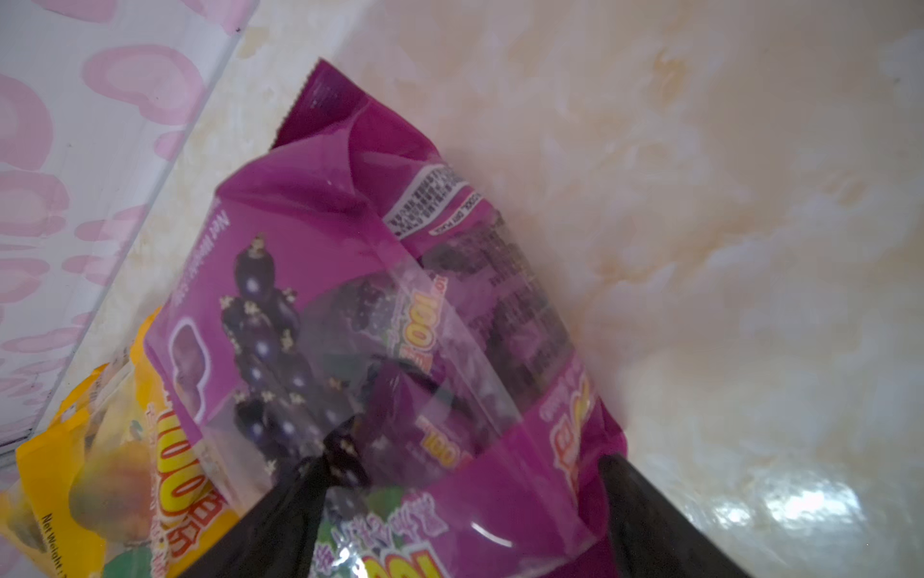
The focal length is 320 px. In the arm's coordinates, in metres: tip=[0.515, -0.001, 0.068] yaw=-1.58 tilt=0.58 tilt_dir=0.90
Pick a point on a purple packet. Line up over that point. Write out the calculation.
Purple packet: pixel (357, 332)
Going straight down, the gripper lands at: (455, 474)
Offset right in the image ≈ -0.019 m
Offset up in the image ≈ 0.042 m
Image right, in the arm's axes = (cos(yaw), sin(yaw)) = (cos(-1.58), sin(-1.58)) = (-0.009, -1.000)
Image up, in the arm's axes = (-sin(yaw), cos(yaw)) = (1.000, -0.009)
Move = offset right * image right + offset up * image up = -0.019 * (-0.009, -1.000) + 0.042 * (1.000, -0.009) = (0.042, 0.019) m
New position = tip + move = (0.515, -0.001) + (0.042, 0.019) = (0.557, 0.018) m
Length of the move = sqrt(0.042^2 + 0.019^2) = 0.046 m
Already lined up (within 0.02 m)? 0.046 >= 0.02, so no
